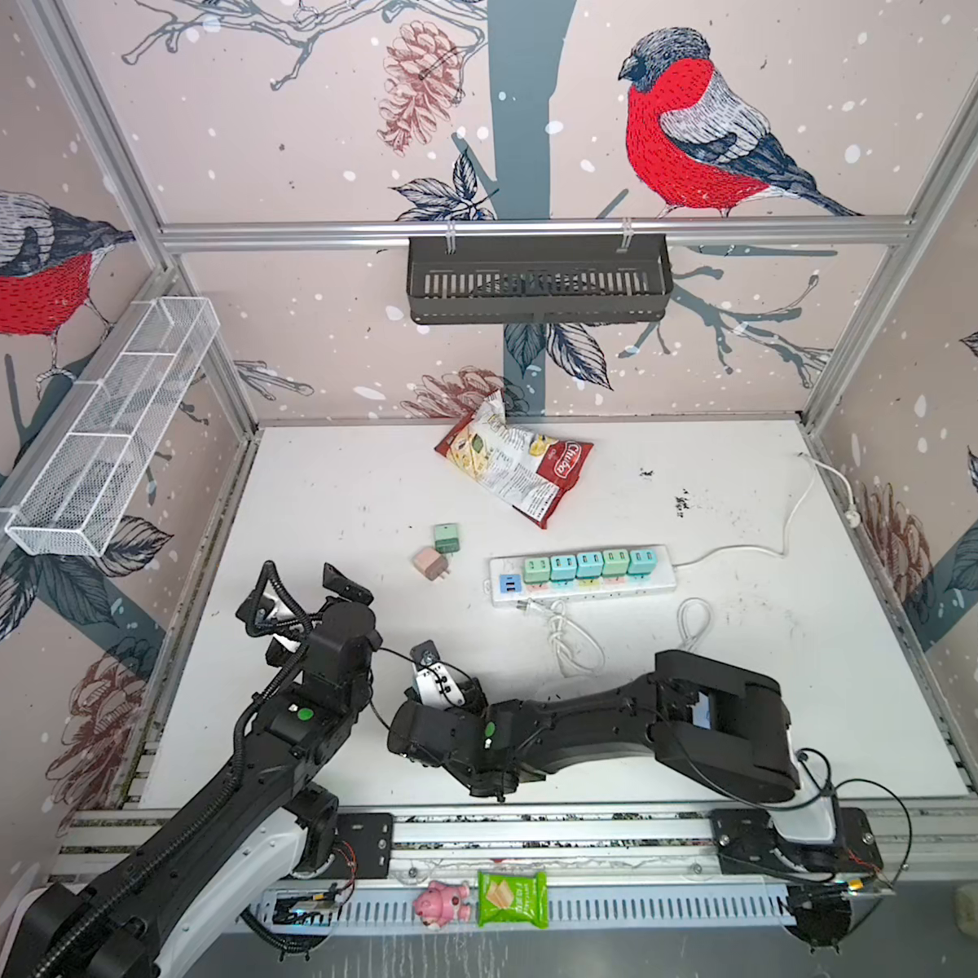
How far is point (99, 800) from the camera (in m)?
0.83
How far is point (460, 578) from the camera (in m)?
0.99
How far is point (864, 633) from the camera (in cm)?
92.7
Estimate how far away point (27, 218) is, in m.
0.73
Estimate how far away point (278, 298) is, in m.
1.06
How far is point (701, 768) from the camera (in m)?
0.46
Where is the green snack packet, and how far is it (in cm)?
(502, 896), 70.0 cm
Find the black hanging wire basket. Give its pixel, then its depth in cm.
(546, 279), 107.6 cm
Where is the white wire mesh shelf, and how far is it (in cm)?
(76, 494), 72.5 cm
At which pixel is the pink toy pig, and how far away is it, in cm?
(439, 905), 68.8 cm
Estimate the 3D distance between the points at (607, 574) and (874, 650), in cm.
43.2
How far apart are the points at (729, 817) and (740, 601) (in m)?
0.32
